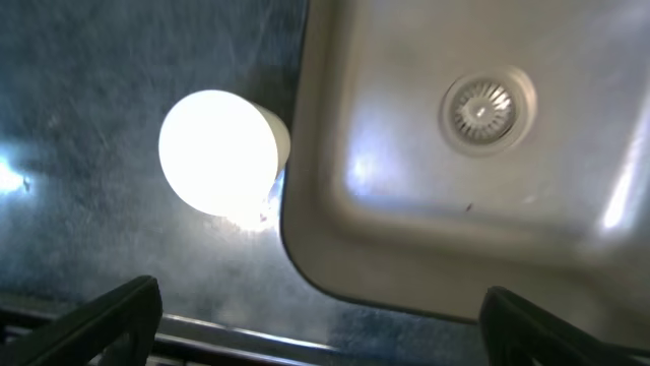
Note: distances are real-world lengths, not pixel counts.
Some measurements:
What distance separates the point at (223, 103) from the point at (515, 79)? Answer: 21.9cm
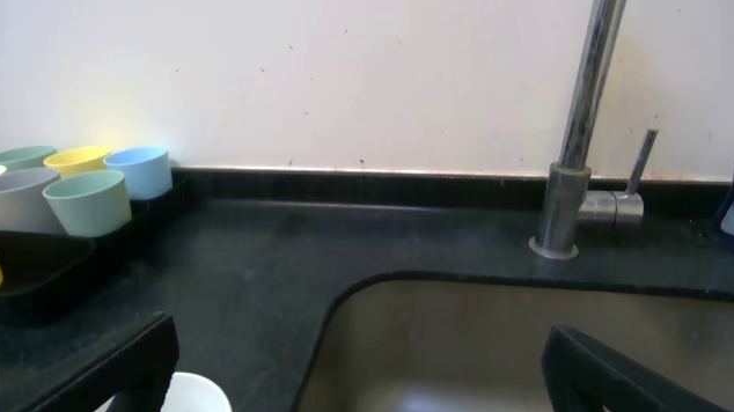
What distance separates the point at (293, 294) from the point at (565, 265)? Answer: 27.2cm
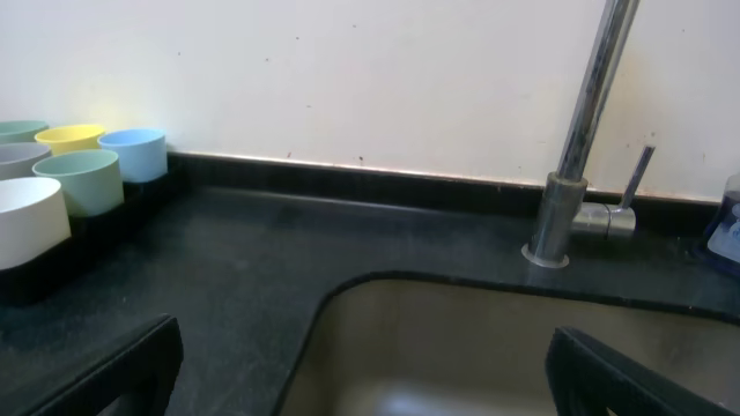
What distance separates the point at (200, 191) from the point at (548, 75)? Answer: 47.3cm
